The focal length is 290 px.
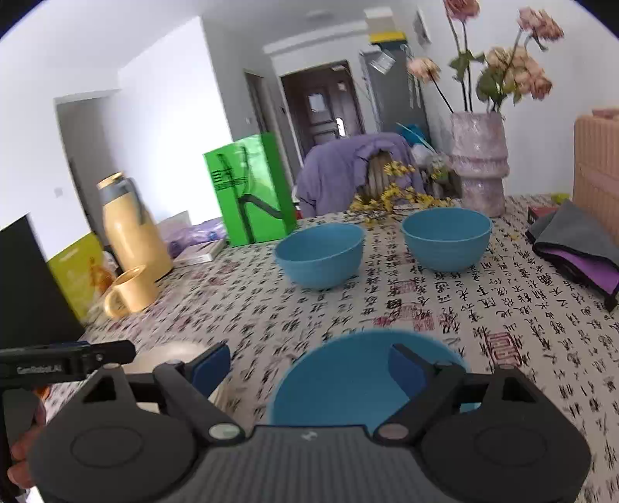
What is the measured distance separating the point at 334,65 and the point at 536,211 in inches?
183.71

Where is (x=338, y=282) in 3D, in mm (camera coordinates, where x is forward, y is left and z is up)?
(430, -42, -4)

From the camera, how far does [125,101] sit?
8.172 feet

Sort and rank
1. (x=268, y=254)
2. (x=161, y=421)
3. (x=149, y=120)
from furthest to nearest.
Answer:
(x=149, y=120)
(x=268, y=254)
(x=161, y=421)

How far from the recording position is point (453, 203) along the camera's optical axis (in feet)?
2.165

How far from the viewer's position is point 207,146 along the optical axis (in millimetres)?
2681

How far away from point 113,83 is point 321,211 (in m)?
3.417

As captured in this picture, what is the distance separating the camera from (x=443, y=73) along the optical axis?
58.35 inches

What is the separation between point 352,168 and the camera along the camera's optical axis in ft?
3.990

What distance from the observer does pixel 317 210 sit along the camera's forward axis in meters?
1.319

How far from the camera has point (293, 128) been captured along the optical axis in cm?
445.7

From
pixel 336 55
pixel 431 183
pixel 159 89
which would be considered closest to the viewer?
pixel 431 183

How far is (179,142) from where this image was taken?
2.697 metres

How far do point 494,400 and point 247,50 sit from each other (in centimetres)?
443.6

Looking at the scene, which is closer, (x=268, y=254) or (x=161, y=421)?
(x=161, y=421)

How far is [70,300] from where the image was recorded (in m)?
0.529

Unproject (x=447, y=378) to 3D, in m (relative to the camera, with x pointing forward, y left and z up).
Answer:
(0.079, -0.043, -0.031)

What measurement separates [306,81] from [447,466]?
5175 millimetres

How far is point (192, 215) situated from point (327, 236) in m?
3.091

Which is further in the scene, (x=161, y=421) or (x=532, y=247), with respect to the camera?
(x=532, y=247)

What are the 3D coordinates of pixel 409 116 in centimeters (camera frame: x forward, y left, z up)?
(255.2, -103.5, 172.1)

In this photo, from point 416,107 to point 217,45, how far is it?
2286 millimetres

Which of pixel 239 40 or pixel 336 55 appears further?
pixel 336 55
